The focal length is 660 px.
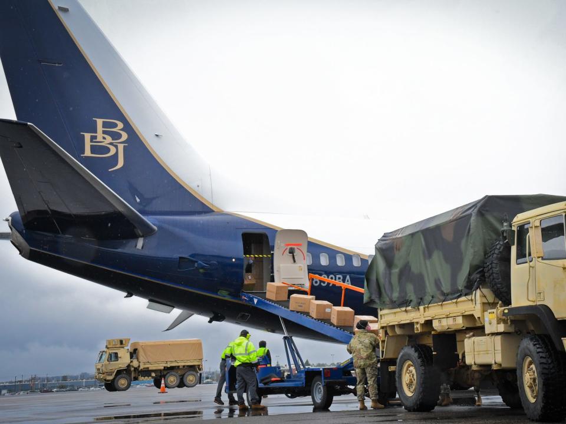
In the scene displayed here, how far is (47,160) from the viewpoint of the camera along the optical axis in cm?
1257

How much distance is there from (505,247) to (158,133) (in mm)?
11289

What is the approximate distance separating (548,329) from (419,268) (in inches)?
143

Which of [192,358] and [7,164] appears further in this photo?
[192,358]

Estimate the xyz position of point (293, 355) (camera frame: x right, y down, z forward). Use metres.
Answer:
(0.24, 3.20, 14.69)

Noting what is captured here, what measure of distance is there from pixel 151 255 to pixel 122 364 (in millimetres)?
13597

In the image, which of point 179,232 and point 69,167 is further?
point 179,232

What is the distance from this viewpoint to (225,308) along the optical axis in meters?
17.8

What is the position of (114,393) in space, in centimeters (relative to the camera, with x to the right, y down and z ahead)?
(-793, 854, 3103)

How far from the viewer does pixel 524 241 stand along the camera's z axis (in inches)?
347

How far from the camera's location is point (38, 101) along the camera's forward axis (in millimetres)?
16375

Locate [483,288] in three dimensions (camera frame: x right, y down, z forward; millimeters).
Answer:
(2880, 1104, 9453)

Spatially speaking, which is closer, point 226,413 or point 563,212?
point 563,212

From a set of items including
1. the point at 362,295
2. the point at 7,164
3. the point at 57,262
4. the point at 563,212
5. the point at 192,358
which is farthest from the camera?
the point at 192,358

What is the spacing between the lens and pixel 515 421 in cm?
830

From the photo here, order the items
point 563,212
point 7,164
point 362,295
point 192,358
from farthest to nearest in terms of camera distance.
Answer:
point 192,358 > point 362,295 > point 7,164 > point 563,212

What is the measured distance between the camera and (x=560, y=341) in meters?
7.75

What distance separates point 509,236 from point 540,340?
4.83 ft

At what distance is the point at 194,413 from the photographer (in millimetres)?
12984

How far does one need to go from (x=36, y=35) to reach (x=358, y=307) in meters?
11.4

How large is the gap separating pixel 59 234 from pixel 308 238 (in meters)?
6.87

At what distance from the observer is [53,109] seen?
16578 mm

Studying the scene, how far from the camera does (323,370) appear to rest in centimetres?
1284
